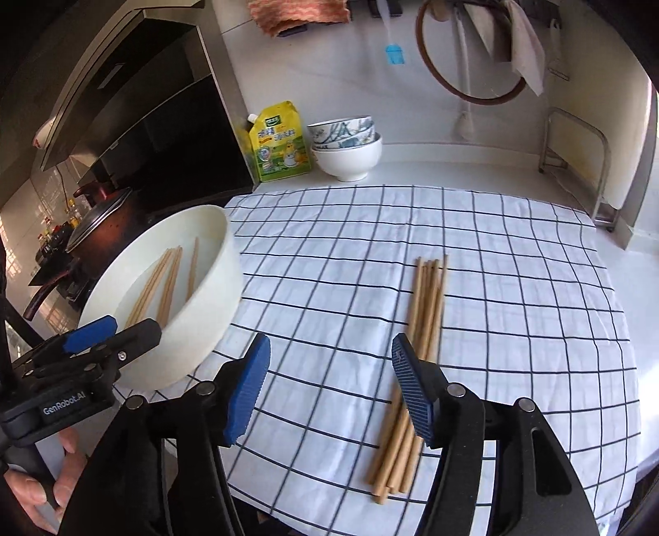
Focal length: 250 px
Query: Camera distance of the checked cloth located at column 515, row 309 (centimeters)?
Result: 20.6 centimeters
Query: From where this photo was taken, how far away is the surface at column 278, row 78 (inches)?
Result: 15.6 inches
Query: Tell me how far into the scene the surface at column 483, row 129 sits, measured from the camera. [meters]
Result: 0.379 meters
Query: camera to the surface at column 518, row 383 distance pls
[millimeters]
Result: 159 millimeters
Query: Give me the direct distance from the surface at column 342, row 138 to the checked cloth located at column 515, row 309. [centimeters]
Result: 34.9 centimeters
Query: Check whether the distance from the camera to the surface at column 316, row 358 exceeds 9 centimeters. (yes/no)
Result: Yes
